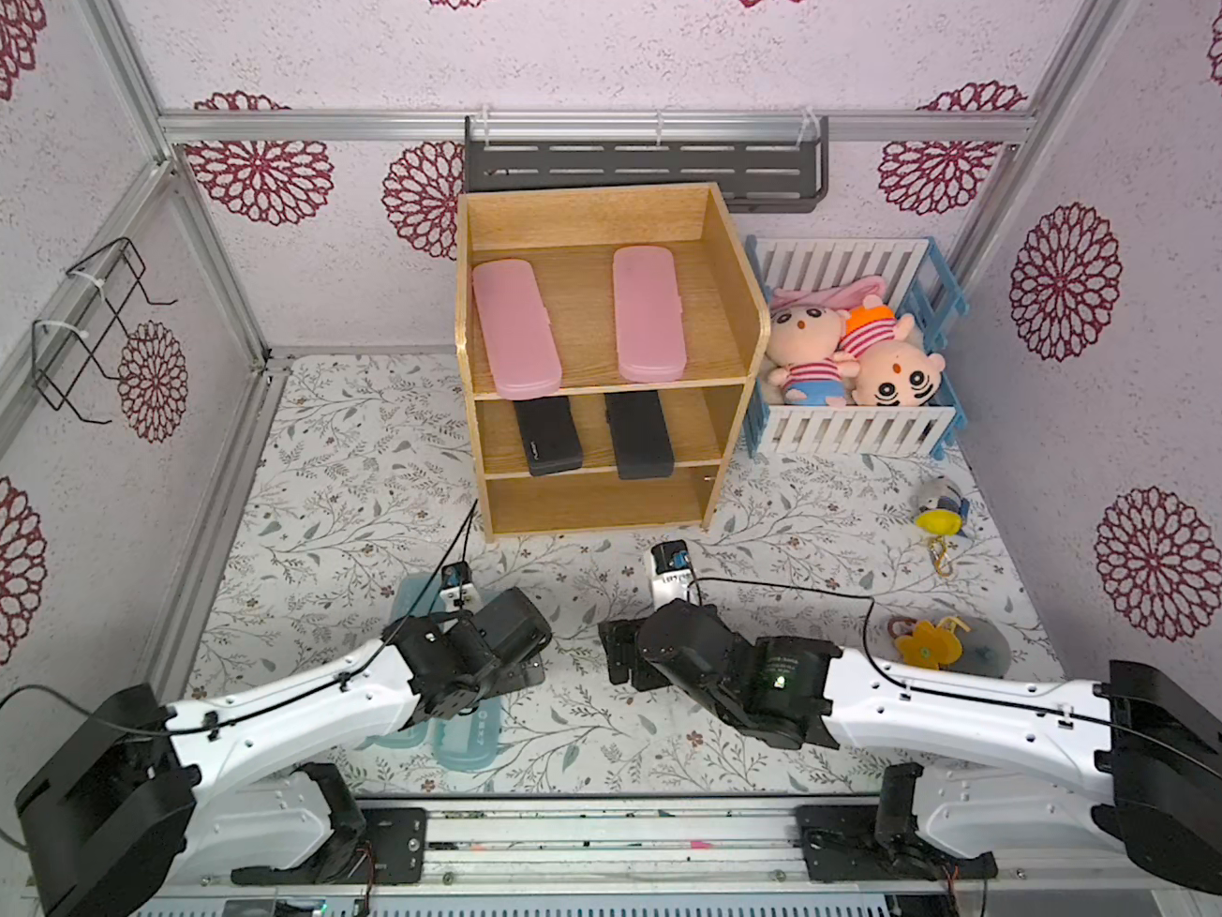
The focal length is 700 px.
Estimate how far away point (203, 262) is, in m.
1.100
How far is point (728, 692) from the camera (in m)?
0.592
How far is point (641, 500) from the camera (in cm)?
101.2
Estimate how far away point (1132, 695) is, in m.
0.448
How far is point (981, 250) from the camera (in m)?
1.091
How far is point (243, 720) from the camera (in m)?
0.471
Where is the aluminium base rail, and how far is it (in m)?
(662, 845), 0.769 m
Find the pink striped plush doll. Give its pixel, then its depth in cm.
(806, 330), 105.0 cm
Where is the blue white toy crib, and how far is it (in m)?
(916, 278), 1.157 m
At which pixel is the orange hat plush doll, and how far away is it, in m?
(875, 352), 1.061 m
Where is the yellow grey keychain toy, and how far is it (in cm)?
(943, 518), 97.8 cm
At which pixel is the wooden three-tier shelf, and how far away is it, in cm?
(604, 337), 80.2 cm
